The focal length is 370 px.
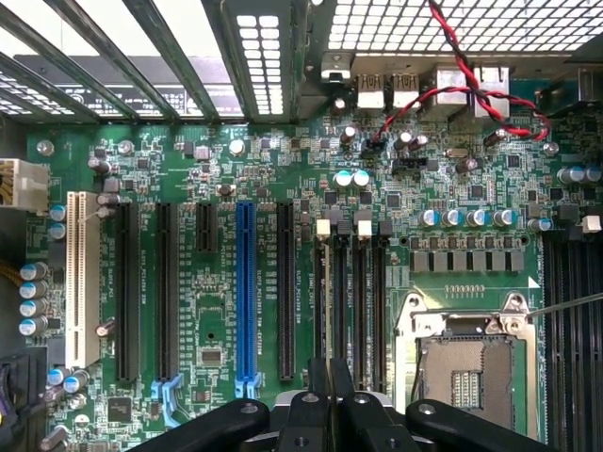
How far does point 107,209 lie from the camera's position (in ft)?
0.611

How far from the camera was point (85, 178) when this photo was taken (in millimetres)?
194

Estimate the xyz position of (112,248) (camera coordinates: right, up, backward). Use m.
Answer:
(-0.099, -0.009, -0.193)

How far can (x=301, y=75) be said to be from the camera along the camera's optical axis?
14.5 centimetres

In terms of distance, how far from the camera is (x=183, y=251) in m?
0.195

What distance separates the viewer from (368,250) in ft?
0.642

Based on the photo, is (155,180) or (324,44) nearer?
(324,44)

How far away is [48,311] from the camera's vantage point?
0.624 ft

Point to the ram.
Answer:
[327, 311]

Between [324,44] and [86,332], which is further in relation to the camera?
[86,332]

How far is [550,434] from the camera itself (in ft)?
0.645

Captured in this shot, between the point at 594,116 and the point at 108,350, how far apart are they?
0.292 metres

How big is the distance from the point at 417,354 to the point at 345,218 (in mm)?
82

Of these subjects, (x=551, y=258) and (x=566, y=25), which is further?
(x=551, y=258)

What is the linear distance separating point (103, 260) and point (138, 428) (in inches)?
3.53

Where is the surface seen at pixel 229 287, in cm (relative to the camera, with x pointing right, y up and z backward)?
(-3.8, -3.0, -19.5)

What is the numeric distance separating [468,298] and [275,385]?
0.113 m

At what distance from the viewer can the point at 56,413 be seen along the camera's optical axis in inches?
7.46
